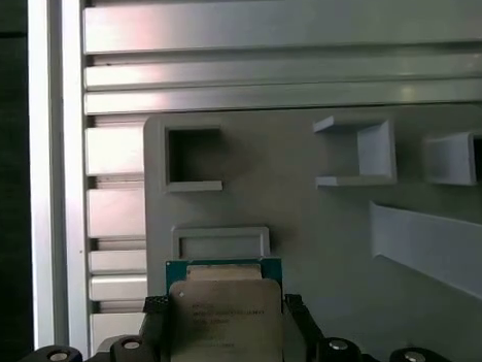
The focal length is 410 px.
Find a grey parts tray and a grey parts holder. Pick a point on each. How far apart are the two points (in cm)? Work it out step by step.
Grey parts tray: pixel (245, 169), depth ≈ 25.7 cm
Grey parts holder: pixel (481, 156), depth ≈ 23.6 cm
Offset in the image plane ≈ 13.6 cm
Depth offset = 25.7 - 23.6 = 2.1 cm
Total distance = √(offset in the image plane² + depth offset²) = √(13.6² + 2.1²) = 13.8 cm
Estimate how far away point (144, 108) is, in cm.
26.7
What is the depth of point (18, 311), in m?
1.085
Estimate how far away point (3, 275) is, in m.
1.089
